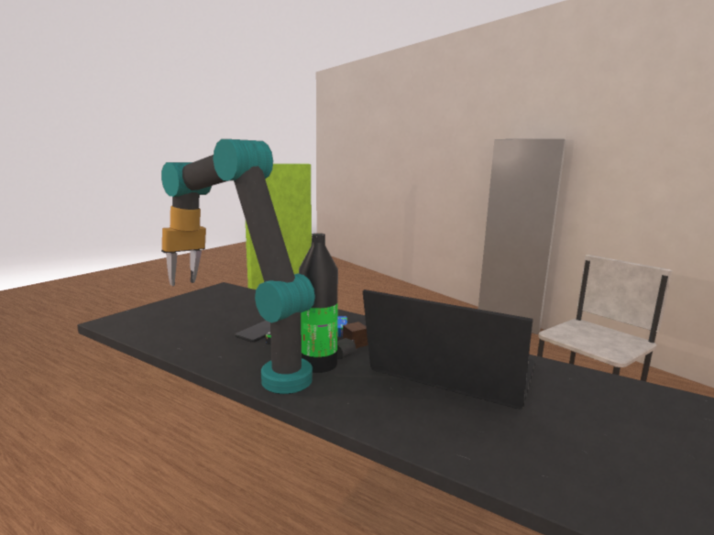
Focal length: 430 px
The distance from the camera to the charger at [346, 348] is 1.029 meters.
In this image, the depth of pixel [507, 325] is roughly 0.768 meters.
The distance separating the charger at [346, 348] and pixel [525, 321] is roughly 0.440 meters.
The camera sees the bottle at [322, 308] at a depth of 0.930 meters.
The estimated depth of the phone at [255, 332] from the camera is 1.164 meters.
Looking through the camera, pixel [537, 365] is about 1.023 meters away.
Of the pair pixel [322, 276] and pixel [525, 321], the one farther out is pixel [322, 276].
